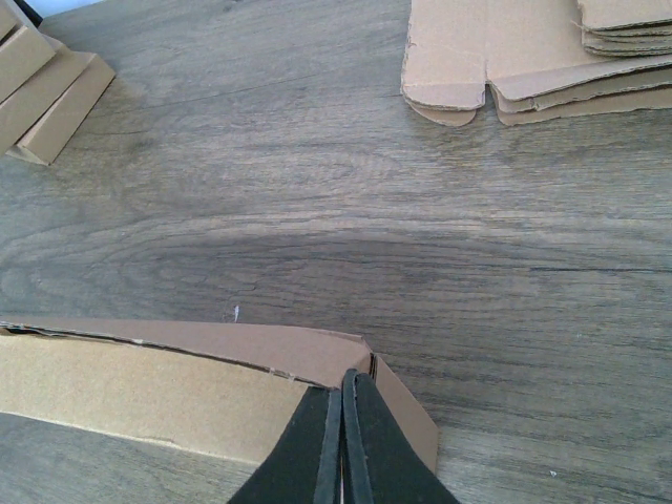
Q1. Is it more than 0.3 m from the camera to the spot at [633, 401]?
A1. no

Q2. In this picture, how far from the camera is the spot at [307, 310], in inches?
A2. The estimated depth of the spot at [307, 310] from the camera is 10.5 in.

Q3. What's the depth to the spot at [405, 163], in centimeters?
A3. The camera is separated from the spot at [405, 163] by 28.8 cm.

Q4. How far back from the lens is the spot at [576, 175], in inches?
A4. The spot at [576, 175] is at a depth of 9.5 in.

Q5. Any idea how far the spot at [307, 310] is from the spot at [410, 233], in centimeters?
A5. The distance of the spot at [307, 310] from the spot at [410, 233] is about 8.3 cm.

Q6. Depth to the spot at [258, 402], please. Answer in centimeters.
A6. The distance between the lens and the spot at [258, 402] is 10.9 cm.

